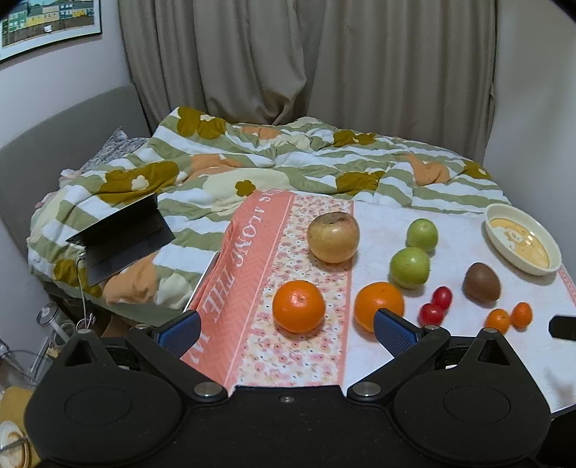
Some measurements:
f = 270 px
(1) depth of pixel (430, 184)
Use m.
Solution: 0.916 metres
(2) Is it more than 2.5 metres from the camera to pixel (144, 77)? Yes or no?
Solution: no
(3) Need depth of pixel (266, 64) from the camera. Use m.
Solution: 1.132 metres
